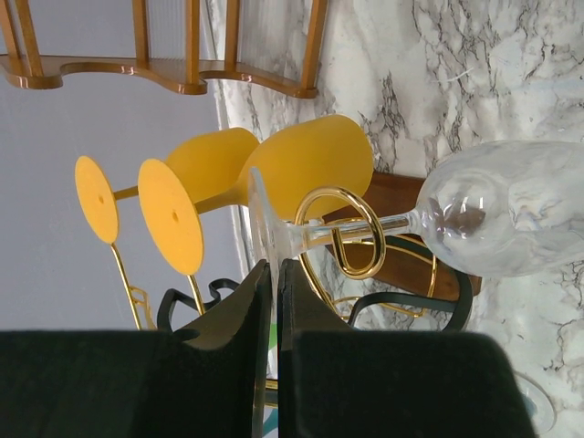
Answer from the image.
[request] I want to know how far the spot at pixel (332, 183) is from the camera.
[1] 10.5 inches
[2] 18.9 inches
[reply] [1] 10.5 inches
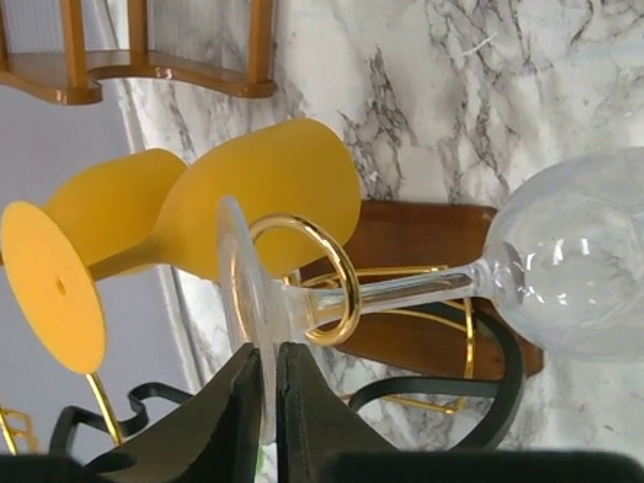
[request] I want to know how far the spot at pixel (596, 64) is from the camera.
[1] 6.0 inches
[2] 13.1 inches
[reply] [2] 13.1 inches
